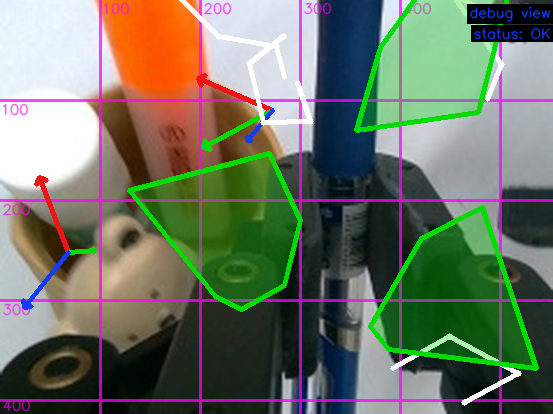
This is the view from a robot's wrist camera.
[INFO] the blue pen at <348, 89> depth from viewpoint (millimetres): 93
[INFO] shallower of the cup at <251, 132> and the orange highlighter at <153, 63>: orange highlighter
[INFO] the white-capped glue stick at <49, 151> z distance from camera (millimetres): 113
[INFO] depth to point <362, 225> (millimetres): 99
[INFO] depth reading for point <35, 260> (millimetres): 131
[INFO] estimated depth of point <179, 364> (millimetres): 58
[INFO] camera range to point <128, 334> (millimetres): 110
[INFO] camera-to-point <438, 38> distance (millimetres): 276
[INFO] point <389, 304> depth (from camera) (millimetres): 88
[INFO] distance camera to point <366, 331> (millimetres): 217
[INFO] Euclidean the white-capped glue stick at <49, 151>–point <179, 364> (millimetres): 74
